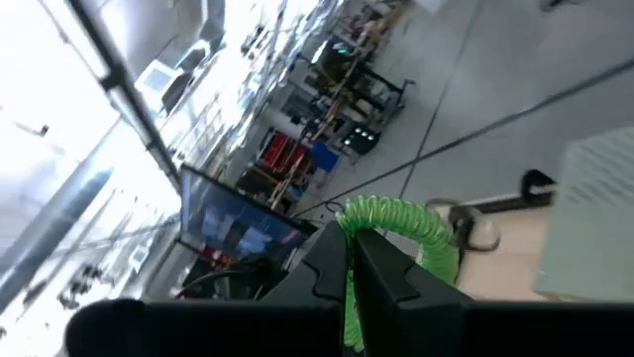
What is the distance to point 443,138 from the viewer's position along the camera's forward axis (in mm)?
3275

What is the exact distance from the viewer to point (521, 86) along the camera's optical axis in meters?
2.541

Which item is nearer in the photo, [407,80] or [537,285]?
[537,285]

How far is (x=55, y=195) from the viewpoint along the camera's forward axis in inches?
123.21

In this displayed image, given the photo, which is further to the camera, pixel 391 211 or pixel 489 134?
pixel 489 134

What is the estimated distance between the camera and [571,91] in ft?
6.663

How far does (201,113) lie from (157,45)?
111.0 centimetres

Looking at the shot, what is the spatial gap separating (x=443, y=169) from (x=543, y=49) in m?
1.207

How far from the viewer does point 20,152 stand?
102.56 inches

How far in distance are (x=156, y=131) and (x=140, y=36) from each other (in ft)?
2.940

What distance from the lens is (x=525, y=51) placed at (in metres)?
2.767

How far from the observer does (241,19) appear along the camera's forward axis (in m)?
4.049

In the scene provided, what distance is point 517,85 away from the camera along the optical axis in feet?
8.504

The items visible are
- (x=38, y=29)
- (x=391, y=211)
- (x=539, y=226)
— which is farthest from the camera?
(x=38, y=29)

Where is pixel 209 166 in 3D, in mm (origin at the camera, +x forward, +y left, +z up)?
(4619, 1552, 215)

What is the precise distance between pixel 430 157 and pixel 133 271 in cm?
391.2

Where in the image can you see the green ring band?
(390, 220)

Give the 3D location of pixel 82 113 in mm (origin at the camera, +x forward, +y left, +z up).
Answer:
(2979, 2185, 627)
